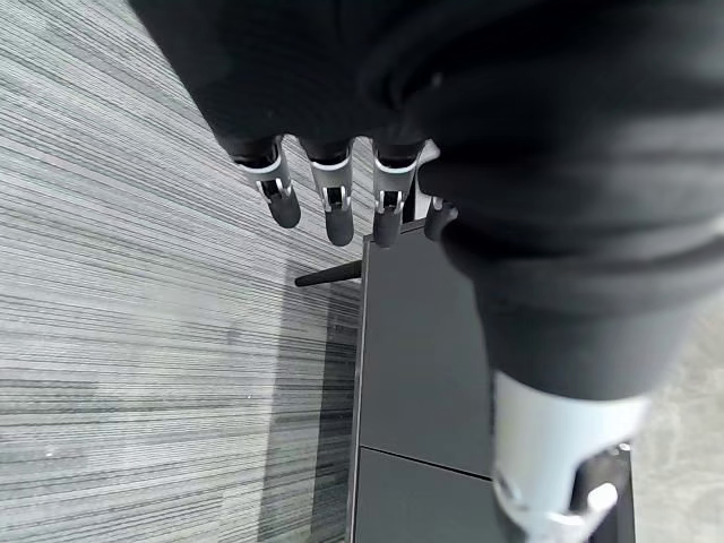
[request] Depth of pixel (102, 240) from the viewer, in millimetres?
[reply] 526 millimetres
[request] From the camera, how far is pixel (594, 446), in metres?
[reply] 0.069 metres
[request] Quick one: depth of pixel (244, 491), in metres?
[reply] 0.675 metres
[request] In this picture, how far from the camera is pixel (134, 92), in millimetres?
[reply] 569 millimetres
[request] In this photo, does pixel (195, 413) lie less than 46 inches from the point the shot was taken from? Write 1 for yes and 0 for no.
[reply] 1
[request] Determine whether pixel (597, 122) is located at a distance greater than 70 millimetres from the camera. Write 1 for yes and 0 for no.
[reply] 0
